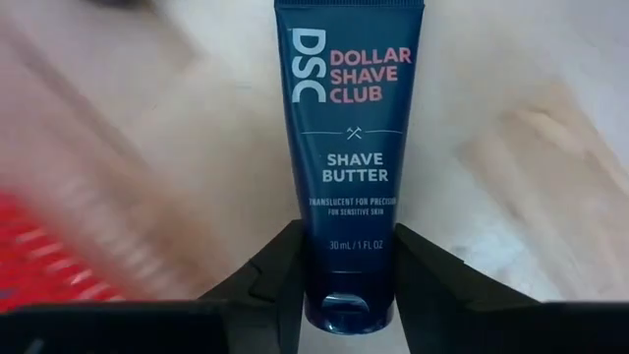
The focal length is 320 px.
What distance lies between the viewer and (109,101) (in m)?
0.115

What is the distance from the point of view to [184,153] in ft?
0.386

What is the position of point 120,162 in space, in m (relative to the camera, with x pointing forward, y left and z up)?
(0.119, 0.074, 0.007)

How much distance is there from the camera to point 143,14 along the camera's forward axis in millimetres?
109

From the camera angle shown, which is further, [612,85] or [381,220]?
[612,85]

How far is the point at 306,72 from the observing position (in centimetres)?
8.1

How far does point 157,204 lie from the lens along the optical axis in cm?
12.2

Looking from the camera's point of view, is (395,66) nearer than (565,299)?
Yes

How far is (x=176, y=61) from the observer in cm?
11.1

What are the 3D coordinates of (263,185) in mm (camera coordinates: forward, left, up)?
(119, 20, -2)

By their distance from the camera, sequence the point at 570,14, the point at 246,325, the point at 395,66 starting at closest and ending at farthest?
the point at 246,325
the point at 395,66
the point at 570,14

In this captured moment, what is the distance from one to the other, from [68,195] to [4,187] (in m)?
0.025

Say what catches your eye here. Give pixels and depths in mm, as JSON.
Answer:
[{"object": "dark blue tube", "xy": [349, 158], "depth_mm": 84}]

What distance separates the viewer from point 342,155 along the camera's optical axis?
0.275 ft

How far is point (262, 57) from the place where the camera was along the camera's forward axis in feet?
0.362

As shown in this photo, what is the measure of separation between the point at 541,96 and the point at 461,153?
0.033 meters

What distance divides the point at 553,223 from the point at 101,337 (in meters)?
0.141

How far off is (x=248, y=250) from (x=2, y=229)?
87 mm
